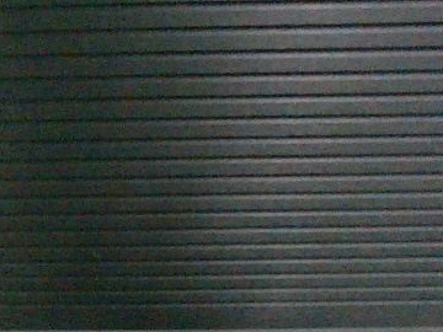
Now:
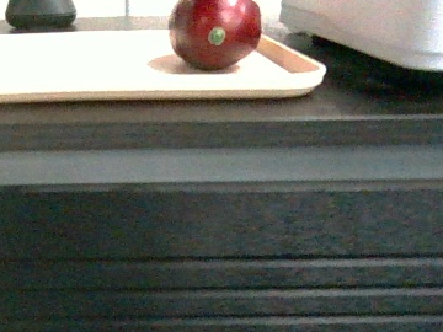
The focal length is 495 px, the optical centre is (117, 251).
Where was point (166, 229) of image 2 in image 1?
[148, 117]
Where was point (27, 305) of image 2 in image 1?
[66, 167]
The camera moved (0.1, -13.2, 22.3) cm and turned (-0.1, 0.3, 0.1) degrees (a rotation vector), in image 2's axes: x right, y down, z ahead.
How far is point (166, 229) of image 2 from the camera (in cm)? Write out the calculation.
Match in image 1: (148, 117)
Lens distortion: small
Corrected for the turn = (148, 117) rotated by (0.1, -0.3, -0.1) degrees = (145, 116)
Parallax in y = 116 − 229 = -113 px
Pixels from centre = 116 − 251 = -135 px
Depth = (focal length × move down − pixels from centre × move ahead) / parallax = (495 × (-13.2) − (-135) × 22.3) / (-113) = (-6534 − (-3010.5)) / (-113) = -3523.5 / (-113) = 31.2 cm
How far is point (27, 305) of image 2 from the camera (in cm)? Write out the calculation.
Match in image 1: (66, 167)
Lens distortion: small
Corrected for the turn = (66, 167) rotated by (0.1, -0.3, -0.1) degrees = (63, 166)
Parallax in y = 166 − 305 = -139 px
Pixels from centre = 166 − 251 = -85 px
Depth = (focal length × move down − pixels from centre × move ahead) / parallax = (495 × (-13.2) − (-85) × 22.3) / (-139) = (-6534 − (-1895.5)) / (-139) = -4638.5 / (-139) = 33.4 cm
